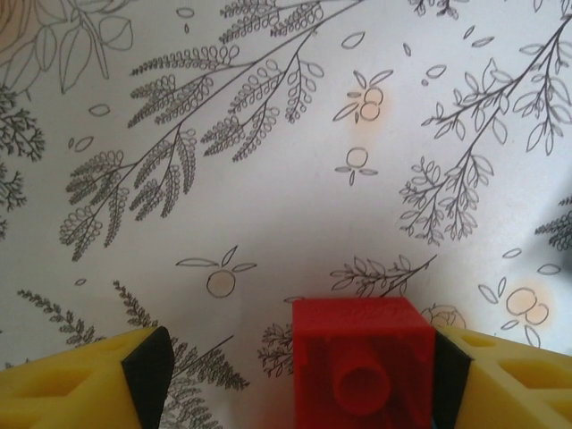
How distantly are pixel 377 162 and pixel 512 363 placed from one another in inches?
2.19

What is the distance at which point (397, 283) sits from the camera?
0.329ft

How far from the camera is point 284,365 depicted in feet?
0.340

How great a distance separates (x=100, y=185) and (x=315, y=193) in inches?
2.37

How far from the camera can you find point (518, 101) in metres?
0.093

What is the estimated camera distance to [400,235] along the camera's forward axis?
0.098 meters

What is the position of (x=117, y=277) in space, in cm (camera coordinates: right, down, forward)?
(-5.0, 1.8, 10.0)

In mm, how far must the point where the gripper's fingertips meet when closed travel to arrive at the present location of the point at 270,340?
12

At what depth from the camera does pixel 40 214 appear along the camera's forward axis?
0.098m

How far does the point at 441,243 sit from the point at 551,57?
5.7 cm

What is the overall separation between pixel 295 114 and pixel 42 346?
3.97 inches

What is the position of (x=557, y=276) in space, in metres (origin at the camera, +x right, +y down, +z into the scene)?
(0.078, 0.018, 0.100)

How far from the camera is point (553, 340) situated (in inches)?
4.03

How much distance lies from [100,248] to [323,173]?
67 millimetres

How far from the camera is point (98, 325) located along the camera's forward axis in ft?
0.335

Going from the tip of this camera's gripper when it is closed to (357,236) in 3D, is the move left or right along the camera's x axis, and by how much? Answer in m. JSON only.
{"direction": "right", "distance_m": 0.018}

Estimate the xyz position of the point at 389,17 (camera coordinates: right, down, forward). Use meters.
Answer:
(0.026, -0.052, 0.091)

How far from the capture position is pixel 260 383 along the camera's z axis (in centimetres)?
10.4

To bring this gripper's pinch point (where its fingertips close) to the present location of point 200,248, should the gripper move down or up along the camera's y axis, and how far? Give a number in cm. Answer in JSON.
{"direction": "up", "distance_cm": 2.5}

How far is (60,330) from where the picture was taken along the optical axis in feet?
0.336

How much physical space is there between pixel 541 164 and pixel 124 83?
116mm

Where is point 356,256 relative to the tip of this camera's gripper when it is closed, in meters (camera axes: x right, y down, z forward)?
(0.017, -0.023, 0.005)
